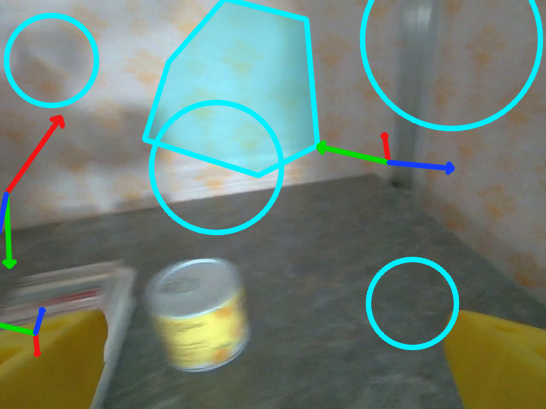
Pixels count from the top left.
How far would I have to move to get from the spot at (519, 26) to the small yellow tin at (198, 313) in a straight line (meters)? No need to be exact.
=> roughly 0.44 m
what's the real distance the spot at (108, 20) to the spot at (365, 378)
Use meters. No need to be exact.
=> roughly 0.53 m
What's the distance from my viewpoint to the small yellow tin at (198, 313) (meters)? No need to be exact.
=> roughly 0.25 m
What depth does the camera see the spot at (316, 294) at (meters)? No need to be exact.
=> roughly 0.34 m
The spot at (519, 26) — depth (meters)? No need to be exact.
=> roughly 0.37 m
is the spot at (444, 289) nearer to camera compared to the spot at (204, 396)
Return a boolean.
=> false
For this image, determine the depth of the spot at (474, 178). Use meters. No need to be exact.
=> roughly 0.47 m
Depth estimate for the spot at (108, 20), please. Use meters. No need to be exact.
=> roughly 0.46 m
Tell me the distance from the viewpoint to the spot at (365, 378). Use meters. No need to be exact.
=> roughly 0.26 m
